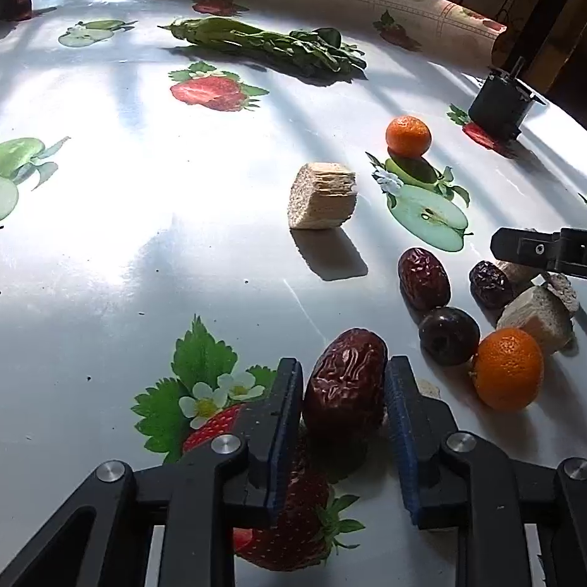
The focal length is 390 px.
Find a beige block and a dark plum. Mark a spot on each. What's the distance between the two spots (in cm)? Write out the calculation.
Beige block: at (321, 203), depth ≈ 17.0 cm
Dark plum: at (448, 335), depth ≈ 15.4 cm
Offset across the image ≈ 7.7 cm
Depth offset = 17.0 - 15.4 = 1.6 cm
Straight-line distance = sqrt(offset across the image^2 + depth offset^2) = sqrt(7.7^2 + 1.6^2) = 7.9 cm
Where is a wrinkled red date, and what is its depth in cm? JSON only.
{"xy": [345, 383], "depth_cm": 11.4}
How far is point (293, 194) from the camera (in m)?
0.186
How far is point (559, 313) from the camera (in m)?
0.168
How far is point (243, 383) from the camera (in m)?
0.130
